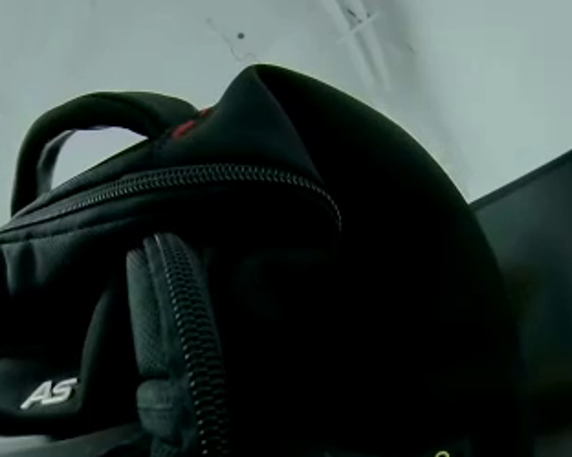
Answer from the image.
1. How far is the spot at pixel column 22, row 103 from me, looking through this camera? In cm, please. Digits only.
159.9
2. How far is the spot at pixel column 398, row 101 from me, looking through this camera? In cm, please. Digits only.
280.3
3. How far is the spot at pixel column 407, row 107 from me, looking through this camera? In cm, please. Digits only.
281.5
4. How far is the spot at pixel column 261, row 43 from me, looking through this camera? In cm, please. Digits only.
235.9
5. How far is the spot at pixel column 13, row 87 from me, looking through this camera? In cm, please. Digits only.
145.1
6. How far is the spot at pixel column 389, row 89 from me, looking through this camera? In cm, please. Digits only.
278.3
